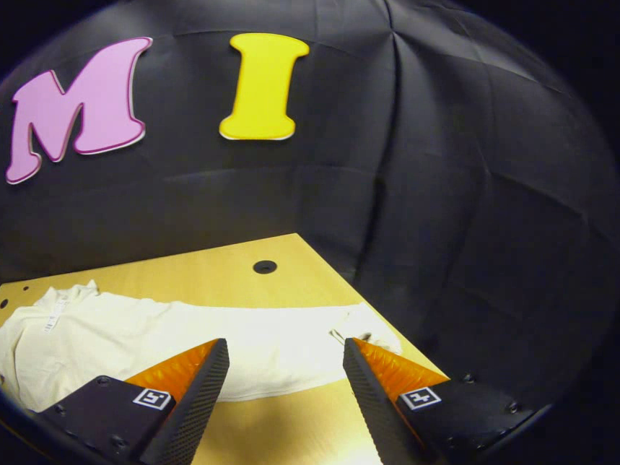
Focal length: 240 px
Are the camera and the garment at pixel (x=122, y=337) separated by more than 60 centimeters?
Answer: no
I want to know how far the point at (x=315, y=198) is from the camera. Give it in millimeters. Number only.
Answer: 592
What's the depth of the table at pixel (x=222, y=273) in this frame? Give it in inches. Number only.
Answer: 17.2
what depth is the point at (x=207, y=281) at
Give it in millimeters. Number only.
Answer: 409
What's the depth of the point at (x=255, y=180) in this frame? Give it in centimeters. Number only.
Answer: 48.8
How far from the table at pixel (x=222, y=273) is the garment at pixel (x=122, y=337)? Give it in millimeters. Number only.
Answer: 250
